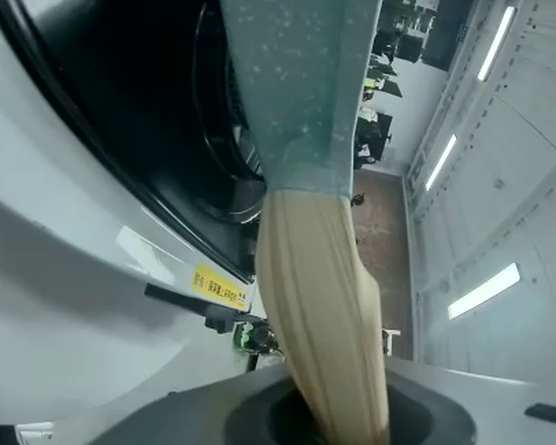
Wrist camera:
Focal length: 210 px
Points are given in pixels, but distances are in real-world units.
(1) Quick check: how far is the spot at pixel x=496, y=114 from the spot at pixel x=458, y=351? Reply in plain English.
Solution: Straight-line distance, the spot at pixel x=496, y=114 to the spot at pixel x=458, y=351: 3.52 m.
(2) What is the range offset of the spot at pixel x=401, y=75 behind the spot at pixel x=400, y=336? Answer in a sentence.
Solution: The extra depth of the spot at pixel x=401, y=75 over the spot at pixel x=400, y=336 is 0.78 m.
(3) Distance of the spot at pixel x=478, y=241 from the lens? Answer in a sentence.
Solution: The spot at pixel x=478, y=241 appears at a camera distance of 1.75 m.
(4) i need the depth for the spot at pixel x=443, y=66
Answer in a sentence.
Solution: The distance from the camera to the spot at pixel x=443, y=66 comes out to 2.90 m.
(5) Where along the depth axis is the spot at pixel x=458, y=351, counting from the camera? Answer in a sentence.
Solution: From the viewpoint of this photo, the spot at pixel x=458, y=351 is 1.72 m away.
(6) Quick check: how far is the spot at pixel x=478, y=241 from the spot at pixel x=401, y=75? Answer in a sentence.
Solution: A straight line from the spot at pixel x=478, y=241 to the spot at pixel x=401, y=75 would be 3.85 m long.
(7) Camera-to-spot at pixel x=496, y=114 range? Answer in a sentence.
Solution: From the lens, the spot at pixel x=496, y=114 is about 1.77 m away.
